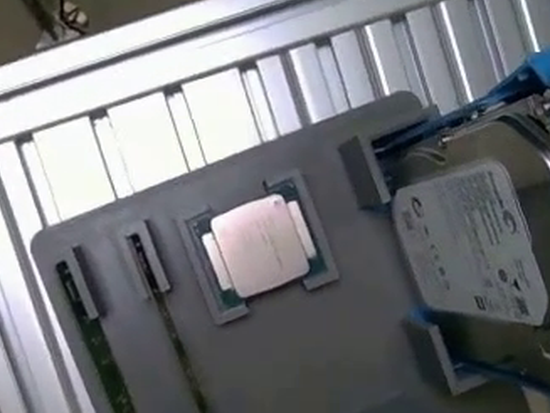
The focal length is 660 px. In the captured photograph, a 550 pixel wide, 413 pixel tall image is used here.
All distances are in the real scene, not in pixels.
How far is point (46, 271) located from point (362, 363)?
0.539 feet

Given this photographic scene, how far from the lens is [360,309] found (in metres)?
0.334

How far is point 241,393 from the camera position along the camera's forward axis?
1.058ft

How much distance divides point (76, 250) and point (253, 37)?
0.139 metres

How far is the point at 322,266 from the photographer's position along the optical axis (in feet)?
1.061

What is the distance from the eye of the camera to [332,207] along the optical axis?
33.6 centimetres

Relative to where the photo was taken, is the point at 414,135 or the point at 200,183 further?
the point at 200,183

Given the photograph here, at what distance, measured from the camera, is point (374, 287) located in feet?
1.101

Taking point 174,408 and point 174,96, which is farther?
point 174,96

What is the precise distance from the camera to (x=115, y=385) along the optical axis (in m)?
0.303

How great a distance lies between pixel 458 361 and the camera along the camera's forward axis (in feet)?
1.027

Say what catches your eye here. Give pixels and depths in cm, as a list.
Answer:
- ram (113, 381): 30.1 cm
- silver hard drive (493, 249): 24.5 cm
- square processor chip (259, 245): 31.6 cm
- grey holder (327, 381): 32.9 cm

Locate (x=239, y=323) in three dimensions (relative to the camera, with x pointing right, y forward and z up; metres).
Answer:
(-0.017, 0.325, -0.058)

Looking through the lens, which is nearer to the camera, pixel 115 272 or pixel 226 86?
pixel 115 272

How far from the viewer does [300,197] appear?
1.065 ft

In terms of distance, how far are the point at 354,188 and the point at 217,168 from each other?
0.068 metres

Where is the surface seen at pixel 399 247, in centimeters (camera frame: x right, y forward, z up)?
(6.1, 33.9, -2.1)

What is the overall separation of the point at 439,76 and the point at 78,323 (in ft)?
0.719
